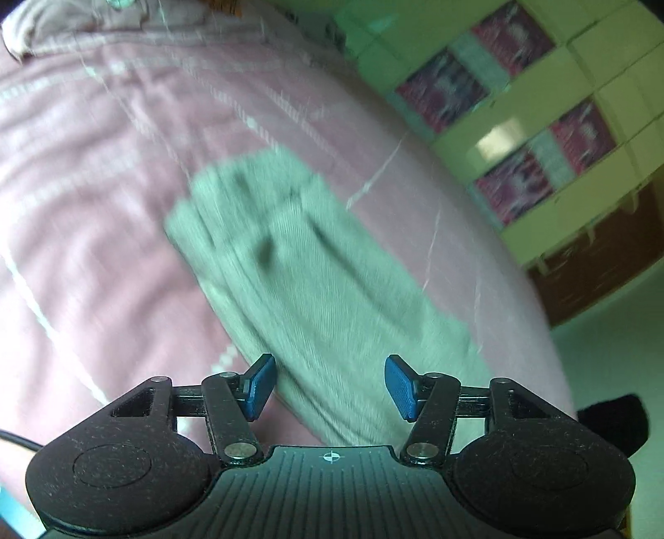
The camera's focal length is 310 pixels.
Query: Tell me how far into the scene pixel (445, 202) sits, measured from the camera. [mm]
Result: 725 mm
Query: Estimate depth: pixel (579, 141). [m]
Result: 1.320 m
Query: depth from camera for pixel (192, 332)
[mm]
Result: 150 mm
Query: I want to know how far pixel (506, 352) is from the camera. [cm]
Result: 52.3 cm
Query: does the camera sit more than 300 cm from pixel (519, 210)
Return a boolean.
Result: false
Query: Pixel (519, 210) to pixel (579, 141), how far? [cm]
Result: 68.0 cm
